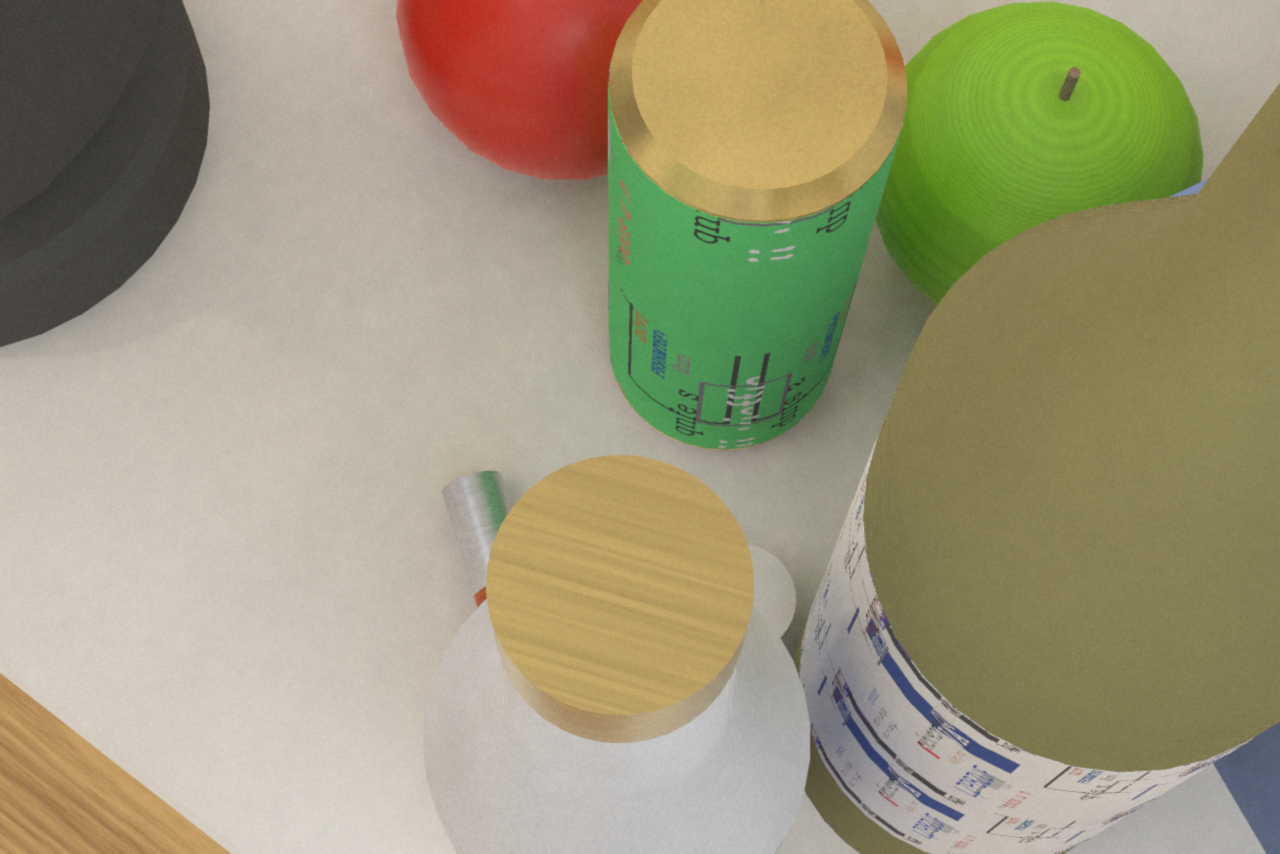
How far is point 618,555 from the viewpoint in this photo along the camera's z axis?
0.229 metres

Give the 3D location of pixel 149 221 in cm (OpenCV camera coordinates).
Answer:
(-11.4, -4.8, 47.5)

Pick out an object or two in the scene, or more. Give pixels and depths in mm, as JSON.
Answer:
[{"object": "bottle", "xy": [617, 680], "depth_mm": 224}]

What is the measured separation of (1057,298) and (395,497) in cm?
24.7

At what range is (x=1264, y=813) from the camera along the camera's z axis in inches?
17.27

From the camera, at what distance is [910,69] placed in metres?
0.453

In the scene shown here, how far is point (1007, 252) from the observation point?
0.283 metres

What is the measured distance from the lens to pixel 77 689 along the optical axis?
0.456m

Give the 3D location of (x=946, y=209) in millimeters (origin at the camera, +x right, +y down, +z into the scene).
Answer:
(66, -47, 437)

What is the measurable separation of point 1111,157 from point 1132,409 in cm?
20.5

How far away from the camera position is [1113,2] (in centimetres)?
51.7

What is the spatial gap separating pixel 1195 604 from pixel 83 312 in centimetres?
30.9

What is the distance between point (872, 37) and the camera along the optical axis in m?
0.361

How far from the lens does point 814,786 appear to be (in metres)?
0.437

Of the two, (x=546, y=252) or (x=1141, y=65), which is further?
(x=546, y=252)

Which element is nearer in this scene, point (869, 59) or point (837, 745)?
point (869, 59)

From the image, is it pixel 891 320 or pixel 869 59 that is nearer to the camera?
pixel 869 59

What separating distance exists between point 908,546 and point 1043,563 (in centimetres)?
2.7
